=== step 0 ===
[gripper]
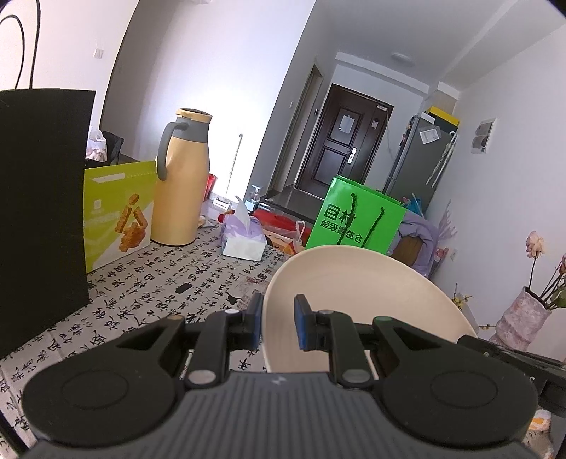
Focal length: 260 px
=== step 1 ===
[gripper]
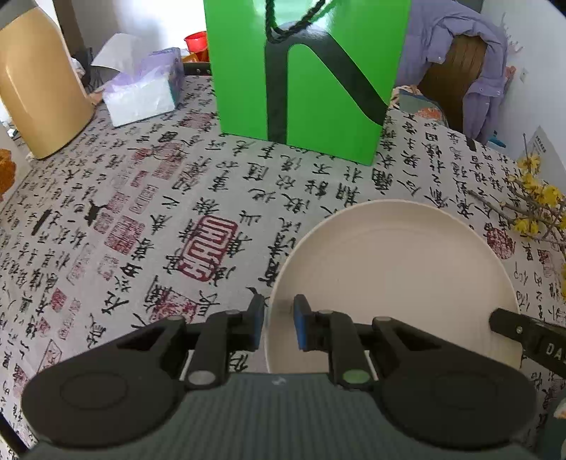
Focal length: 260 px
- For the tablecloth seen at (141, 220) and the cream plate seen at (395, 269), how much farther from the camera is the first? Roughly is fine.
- Estimated 37 mm.
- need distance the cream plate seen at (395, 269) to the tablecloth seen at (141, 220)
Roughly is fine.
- Roughly 234 mm in a straight line.
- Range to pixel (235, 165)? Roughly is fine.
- Close to 266 mm.
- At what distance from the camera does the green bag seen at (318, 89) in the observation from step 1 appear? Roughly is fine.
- I'd estimate 213 mm.
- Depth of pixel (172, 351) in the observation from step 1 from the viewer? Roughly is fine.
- About 73 mm from the camera.
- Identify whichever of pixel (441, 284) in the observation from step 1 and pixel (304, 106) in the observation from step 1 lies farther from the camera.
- Pixel (304, 106) in the observation from step 1, it's more distant.
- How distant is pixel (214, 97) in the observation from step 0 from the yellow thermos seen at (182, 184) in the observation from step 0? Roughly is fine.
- 2798 mm
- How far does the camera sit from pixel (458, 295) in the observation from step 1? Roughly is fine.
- I'd say 180 mm.
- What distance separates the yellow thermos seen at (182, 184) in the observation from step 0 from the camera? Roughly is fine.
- The yellow thermos seen at (182, 184) in the observation from step 0 sits about 562 mm away.
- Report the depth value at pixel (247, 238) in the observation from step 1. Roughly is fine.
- Roughly 220 mm.
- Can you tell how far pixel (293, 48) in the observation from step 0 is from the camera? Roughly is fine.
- It's about 2387 mm away.
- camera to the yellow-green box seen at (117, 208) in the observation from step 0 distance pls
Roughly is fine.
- Close to 442 mm.
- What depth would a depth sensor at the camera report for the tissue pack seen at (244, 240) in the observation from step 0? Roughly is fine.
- Its depth is about 661 mm.
